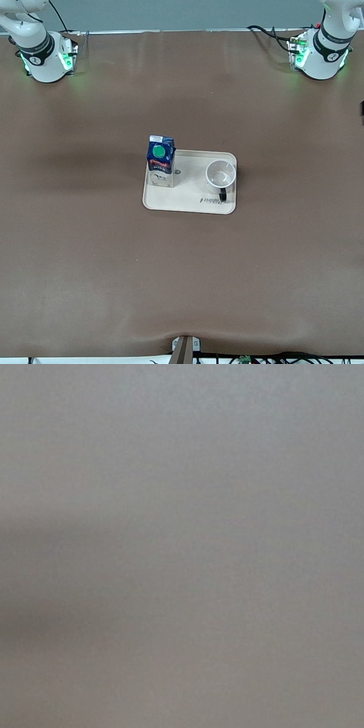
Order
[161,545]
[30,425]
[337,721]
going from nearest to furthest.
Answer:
1. [30,425]
2. [161,545]
3. [337,721]

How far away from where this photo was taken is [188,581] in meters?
0.654

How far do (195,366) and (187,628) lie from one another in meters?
0.278

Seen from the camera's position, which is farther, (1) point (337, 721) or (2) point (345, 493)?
(1) point (337, 721)

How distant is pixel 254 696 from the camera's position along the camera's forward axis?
689 mm

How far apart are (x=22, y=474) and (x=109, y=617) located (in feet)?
0.597

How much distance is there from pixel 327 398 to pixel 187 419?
0.473 feet

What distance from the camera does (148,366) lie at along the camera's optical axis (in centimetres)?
60.4

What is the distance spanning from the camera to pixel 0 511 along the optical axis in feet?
2.022

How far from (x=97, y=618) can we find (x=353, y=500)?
30.2 cm

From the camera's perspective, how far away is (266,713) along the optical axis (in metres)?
0.694

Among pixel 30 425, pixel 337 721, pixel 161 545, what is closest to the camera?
pixel 30 425

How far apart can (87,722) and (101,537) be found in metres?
0.219

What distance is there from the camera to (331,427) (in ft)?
2.088

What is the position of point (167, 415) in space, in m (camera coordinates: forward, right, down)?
(0.616, -0.017, -0.134)

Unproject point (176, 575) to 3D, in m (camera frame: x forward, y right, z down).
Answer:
(0.650, -0.007, 0.033)

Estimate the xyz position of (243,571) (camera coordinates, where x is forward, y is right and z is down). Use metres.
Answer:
(0.657, 0.065, 0.028)

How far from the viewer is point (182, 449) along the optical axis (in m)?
0.625

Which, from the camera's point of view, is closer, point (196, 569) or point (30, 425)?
point (30, 425)

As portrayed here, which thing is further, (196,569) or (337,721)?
(337,721)

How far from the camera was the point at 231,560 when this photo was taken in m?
0.654

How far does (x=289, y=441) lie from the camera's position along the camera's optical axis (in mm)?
635

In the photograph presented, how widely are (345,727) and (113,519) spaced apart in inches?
14.22
